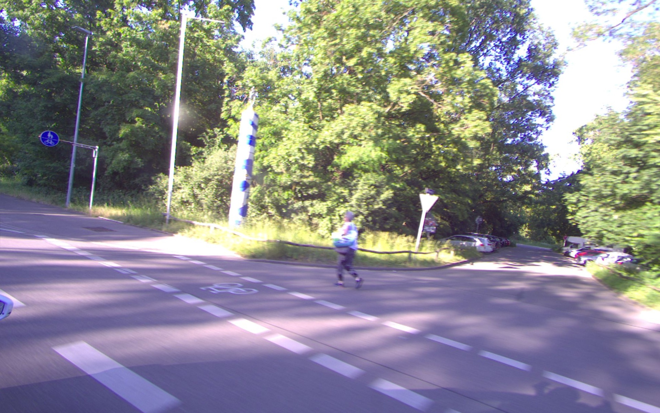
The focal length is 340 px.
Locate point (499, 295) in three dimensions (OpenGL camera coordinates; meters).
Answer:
(4.54, -2.08, -9.18)

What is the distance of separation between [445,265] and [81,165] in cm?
2141

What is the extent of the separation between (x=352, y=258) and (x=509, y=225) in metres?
65.8

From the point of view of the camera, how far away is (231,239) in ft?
33.9

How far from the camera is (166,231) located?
12078 millimetres

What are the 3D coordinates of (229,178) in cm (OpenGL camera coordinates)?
(-493, 172, -1635)

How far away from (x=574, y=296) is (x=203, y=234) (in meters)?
12.3

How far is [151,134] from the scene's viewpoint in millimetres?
17245

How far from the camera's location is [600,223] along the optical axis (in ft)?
51.5

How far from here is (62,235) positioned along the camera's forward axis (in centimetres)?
994

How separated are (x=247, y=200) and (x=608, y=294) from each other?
13842 millimetres

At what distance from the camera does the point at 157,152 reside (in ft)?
67.7

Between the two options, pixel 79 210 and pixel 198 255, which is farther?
pixel 79 210

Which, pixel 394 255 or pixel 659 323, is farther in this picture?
pixel 394 255

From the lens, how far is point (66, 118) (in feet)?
63.9

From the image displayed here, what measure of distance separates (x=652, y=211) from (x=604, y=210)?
1.70 meters

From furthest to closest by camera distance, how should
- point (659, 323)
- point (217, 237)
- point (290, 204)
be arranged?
point (290, 204) > point (217, 237) > point (659, 323)

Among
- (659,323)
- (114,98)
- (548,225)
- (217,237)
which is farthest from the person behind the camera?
(548,225)

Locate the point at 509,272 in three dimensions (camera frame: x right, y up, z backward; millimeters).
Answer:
(8466, -2596, -16126)

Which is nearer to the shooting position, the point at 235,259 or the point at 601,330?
the point at 601,330

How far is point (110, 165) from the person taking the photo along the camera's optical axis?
18757 mm

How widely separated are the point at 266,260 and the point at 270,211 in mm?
6096

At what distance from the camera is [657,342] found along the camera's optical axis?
6.35m
